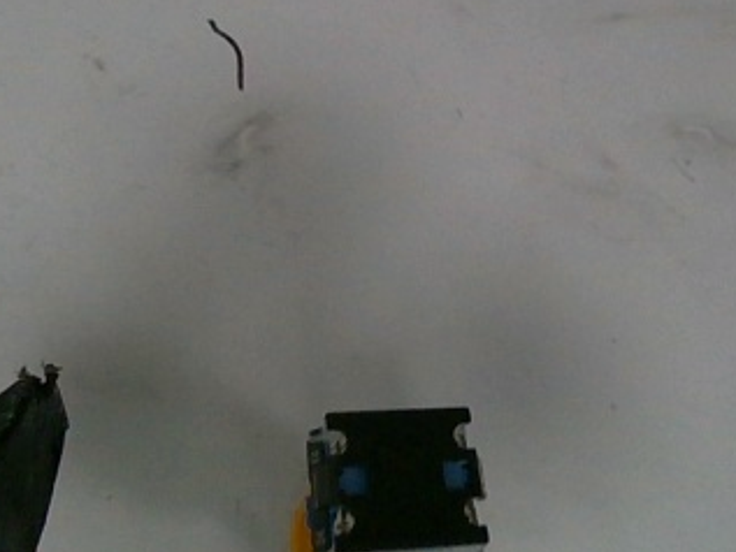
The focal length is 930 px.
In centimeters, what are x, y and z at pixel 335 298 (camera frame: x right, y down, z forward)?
(-1.0, 0.7, 29.7)

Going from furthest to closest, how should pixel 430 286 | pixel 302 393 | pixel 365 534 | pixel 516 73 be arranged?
1. pixel 516 73
2. pixel 430 286
3. pixel 302 393
4. pixel 365 534

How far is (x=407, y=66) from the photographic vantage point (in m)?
0.343

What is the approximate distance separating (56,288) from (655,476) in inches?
7.51

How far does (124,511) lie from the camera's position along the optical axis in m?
0.259

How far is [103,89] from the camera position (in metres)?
0.319

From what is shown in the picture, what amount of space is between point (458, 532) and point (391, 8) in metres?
0.225

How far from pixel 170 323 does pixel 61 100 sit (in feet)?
0.305

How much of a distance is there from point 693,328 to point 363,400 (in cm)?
11.4

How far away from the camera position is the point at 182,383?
0.910 ft

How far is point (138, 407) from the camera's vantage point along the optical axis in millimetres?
272

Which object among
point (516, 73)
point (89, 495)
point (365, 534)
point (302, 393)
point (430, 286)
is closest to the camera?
point (365, 534)

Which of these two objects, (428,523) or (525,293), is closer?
(428,523)

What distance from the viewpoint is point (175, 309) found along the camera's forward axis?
0.943ft

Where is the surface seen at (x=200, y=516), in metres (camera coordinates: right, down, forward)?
(-0.046, 0.066, 0.262)

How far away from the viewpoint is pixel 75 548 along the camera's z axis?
253mm

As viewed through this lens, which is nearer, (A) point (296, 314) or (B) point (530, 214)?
(A) point (296, 314)

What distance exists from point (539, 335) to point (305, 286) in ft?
0.252

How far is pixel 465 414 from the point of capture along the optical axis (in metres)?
0.205

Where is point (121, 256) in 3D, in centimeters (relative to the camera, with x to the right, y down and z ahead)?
(-7.8, -0.7, 29.3)

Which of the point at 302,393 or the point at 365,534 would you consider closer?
the point at 365,534

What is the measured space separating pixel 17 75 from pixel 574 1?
21.8 centimetres

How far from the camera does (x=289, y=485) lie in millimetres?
269
